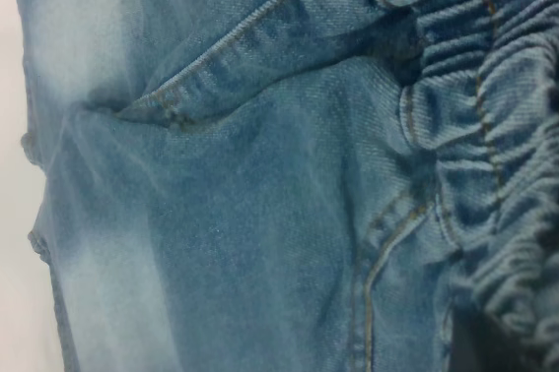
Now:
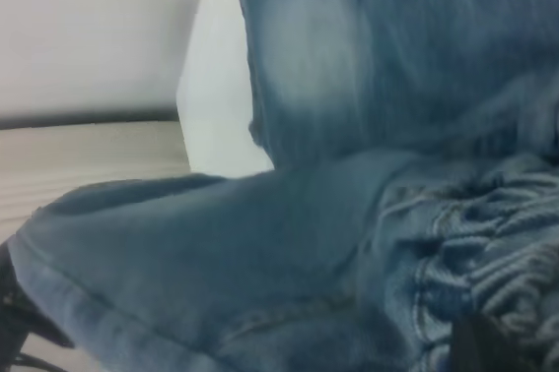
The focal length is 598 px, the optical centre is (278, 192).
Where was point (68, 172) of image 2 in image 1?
out of view
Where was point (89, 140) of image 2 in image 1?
out of view
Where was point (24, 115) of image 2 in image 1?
out of view
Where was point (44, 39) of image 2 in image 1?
out of view
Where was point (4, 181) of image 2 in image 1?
out of view
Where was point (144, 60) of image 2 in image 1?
out of view
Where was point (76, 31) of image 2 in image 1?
out of view
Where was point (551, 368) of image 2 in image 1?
on the gripper
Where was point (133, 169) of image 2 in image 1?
out of view
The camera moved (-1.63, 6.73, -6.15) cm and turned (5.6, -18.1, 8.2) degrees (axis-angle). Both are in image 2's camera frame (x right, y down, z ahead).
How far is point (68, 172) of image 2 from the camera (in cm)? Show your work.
Match in image 1: out of view, so can't triangulate
Depth by eye ≈ 104.4 cm
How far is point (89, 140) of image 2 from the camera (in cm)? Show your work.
Match in image 1: out of view, so can't triangulate
Depth by eye ≈ 108.1 cm
